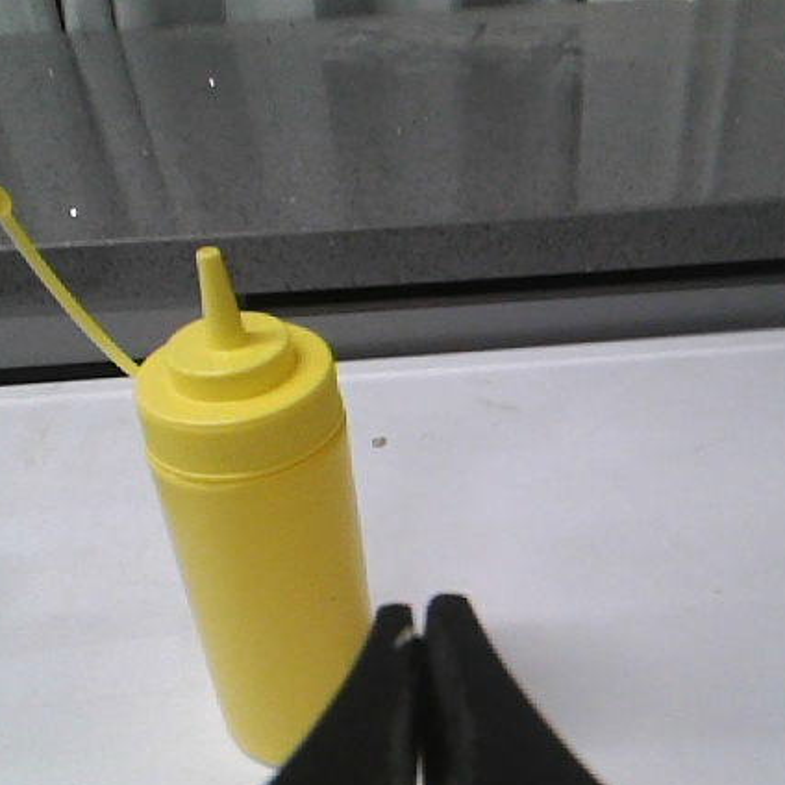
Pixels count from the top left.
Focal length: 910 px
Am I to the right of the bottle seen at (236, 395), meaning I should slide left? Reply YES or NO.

YES

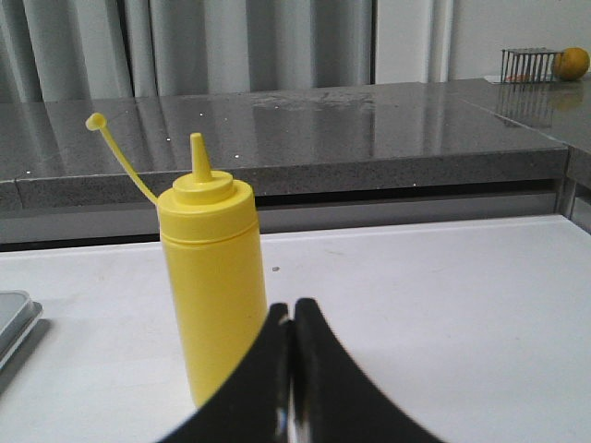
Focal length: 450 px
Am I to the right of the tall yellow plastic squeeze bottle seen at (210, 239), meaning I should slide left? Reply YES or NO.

YES

